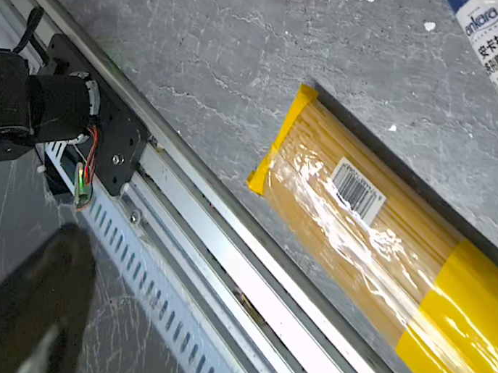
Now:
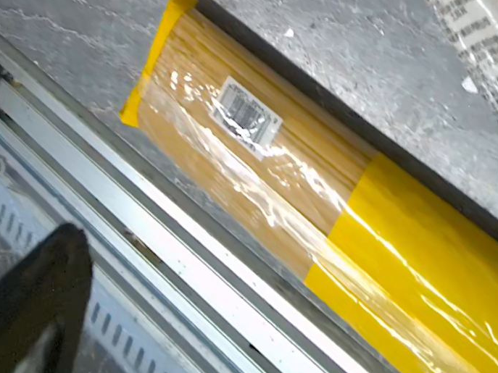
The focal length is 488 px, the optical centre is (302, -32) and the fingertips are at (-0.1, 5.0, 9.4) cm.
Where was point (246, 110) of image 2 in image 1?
[355, 187]
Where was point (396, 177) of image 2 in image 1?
[480, 261]
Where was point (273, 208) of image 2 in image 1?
[374, 277]
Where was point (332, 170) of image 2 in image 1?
[425, 246]
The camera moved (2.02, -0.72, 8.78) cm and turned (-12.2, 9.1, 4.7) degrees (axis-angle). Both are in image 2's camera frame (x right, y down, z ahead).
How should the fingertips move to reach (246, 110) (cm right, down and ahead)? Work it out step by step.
In image 1: (355, 187)
Lens distortion: small
Without the rotation = (355, 187) rotated by (12.2, -9.1, -4.7) degrees = (289, 69)
Parallax in x = 289 - 246 = 43 px
Pixels from centre = 289 - 302 = -13 px
Depth = (focal length · move right - pixels from centre · move ahead) / parallax = (488 · 2.02 - (-13) · 8.78) / 43 = (985.76 - (-114.14)) / 43 = 1099.9 / 43 = 25.6 cm
Right of the camera ≈ -3.0 cm
Down from the camera ≈ 7.0 cm
From the fingertips = (right, down, depth) - fingertips = (-3.0, 7.0, 25.6) - (-0.1, 5.0, 9.4) = (-2.9, 2.0, 16.2) cm
Would the fingertips close on that exact spot? no
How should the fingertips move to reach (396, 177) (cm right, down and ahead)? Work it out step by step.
In image 1: (480, 261)
Lens distortion: small, but non-square pixels can throw off triangulation
Estimated depth ≈ 23.7 cm
Right of the camera ≈ 4.6 cm
Down from the camera ≈ 9.6 cm
From the fingertips = (right, down, depth) - fingertips = (4.6, 9.6, 23.7) - (-0.1, 5.0, 9.4) = (4.7, 4.6, 14.3) cm
Would the fingertips close on that exact spot? no
